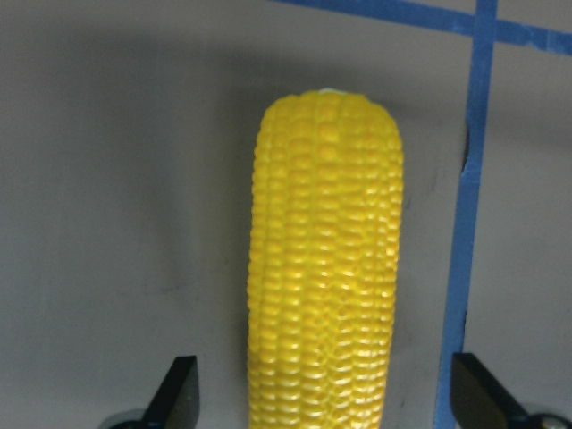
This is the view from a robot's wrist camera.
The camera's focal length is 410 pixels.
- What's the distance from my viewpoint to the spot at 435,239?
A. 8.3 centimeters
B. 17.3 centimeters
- B
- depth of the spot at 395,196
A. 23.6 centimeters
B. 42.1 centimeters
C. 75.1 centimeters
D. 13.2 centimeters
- D
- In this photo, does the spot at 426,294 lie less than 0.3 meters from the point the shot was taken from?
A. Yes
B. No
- A
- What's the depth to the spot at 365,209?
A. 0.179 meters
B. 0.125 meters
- B
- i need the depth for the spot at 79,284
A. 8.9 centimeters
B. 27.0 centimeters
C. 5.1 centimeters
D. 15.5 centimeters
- D
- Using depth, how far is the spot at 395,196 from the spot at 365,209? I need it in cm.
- 1.3 centimeters.
